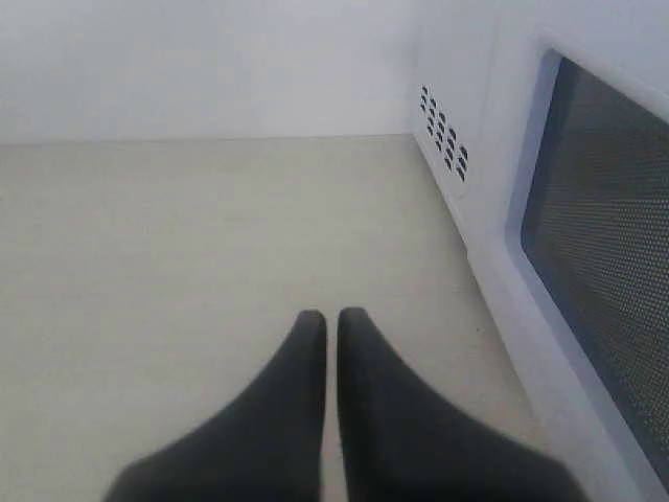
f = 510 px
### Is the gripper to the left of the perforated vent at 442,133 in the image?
Yes.

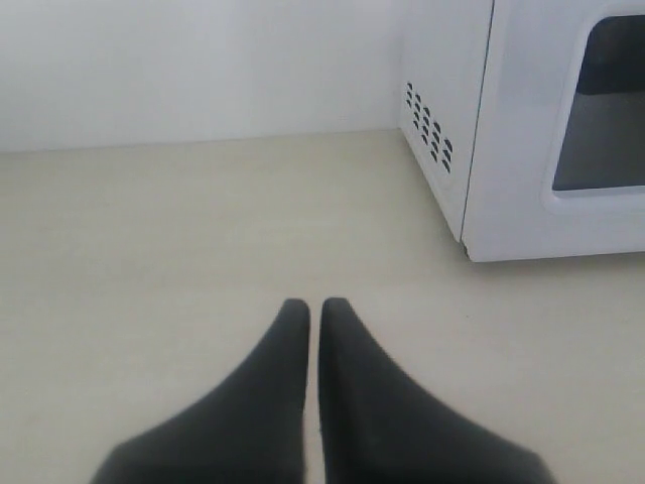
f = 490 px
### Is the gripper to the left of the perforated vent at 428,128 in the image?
Yes.

